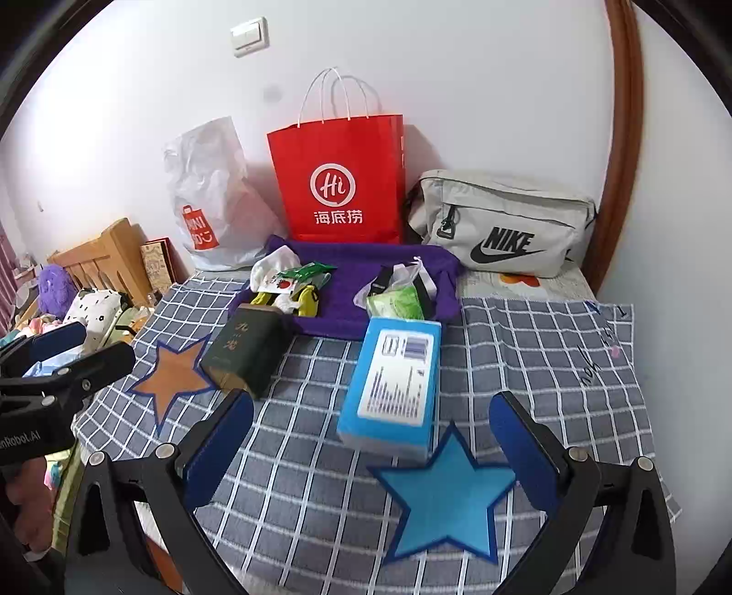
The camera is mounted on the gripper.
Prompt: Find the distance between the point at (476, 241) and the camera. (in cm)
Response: 46.5 centimeters

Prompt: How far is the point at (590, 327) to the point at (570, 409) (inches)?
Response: 7.1 inches

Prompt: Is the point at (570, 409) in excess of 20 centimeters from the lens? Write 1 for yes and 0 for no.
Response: 1

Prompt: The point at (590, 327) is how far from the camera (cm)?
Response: 37.4 centimeters

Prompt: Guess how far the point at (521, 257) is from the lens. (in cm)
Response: 45.9 centimeters

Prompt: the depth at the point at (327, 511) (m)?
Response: 0.233 meters

